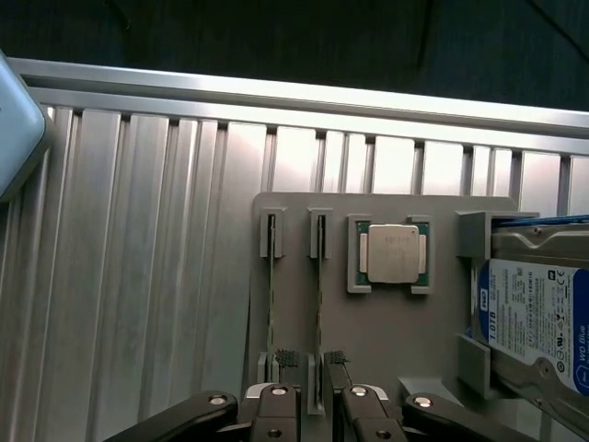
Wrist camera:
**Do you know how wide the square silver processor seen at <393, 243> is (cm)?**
3.8

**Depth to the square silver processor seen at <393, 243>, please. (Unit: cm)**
26.7

